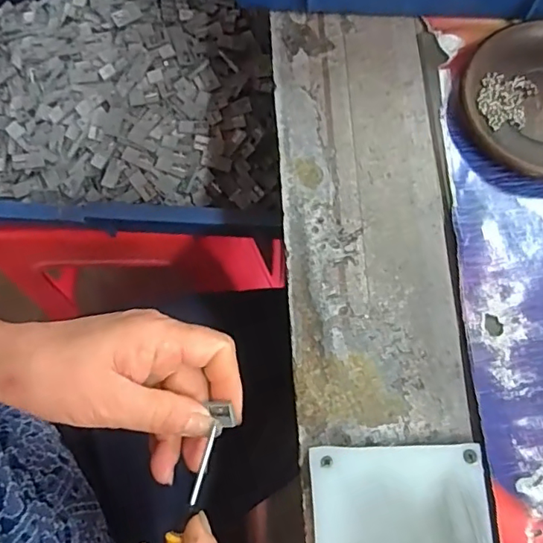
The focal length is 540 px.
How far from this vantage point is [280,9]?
0.39 metres

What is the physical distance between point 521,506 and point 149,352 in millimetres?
216

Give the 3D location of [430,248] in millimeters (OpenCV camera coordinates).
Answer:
(100, -14, 333)

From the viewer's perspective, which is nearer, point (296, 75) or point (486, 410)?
point (486, 410)

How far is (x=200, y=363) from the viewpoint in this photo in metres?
0.29

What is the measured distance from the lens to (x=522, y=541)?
10.65 inches

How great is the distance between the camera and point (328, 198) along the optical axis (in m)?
0.35

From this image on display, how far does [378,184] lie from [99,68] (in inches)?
12.57

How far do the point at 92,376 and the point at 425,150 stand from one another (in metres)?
0.25

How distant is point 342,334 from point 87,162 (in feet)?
1.07

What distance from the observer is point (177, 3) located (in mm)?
576

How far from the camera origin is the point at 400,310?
12.59 inches

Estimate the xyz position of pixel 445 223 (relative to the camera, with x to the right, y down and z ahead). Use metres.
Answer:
(0.110, -0.030, 0.335)

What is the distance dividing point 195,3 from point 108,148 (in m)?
0.19

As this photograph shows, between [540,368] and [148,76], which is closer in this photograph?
[540,368]

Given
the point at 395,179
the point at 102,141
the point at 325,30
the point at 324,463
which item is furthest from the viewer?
the point at 102,141

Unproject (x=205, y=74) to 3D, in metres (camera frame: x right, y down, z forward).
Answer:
(-0.062, -0.188, 0.534)

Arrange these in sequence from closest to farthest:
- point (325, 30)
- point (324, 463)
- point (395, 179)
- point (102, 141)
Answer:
point (324, 463), point (395, 179), point (325, 30), point (102, 141)

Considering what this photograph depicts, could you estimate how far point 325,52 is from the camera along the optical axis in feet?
1.26

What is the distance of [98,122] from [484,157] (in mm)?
351

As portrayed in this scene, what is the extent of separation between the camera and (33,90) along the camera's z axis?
553mm

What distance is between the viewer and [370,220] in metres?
0.34

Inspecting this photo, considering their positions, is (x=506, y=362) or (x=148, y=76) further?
(x=148, y=76)
